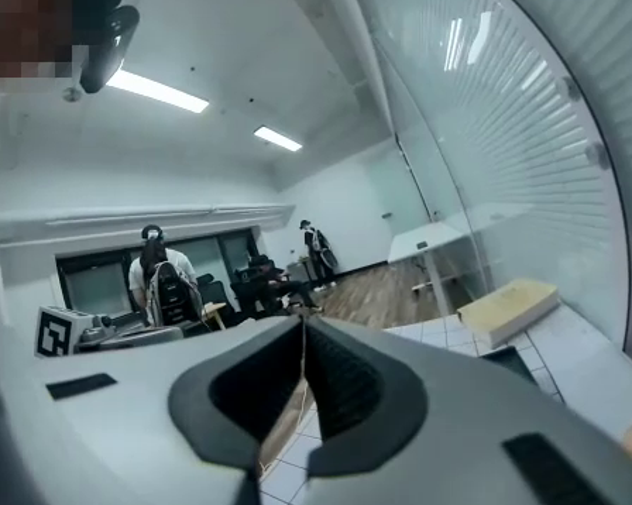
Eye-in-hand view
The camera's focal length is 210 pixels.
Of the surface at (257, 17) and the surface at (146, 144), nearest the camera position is the surface at (257, 17).
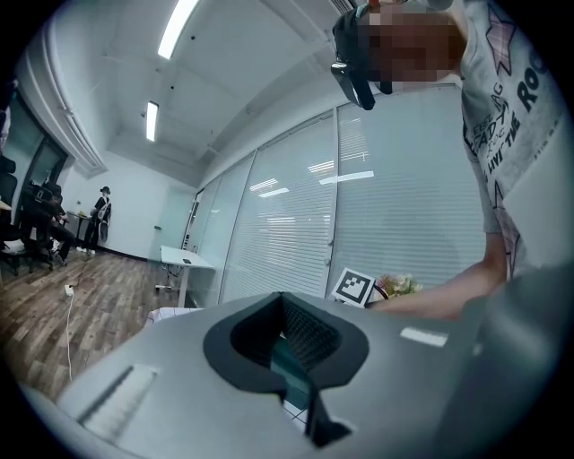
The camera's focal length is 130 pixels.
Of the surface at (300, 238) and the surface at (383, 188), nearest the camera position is the surface at (383, 188).
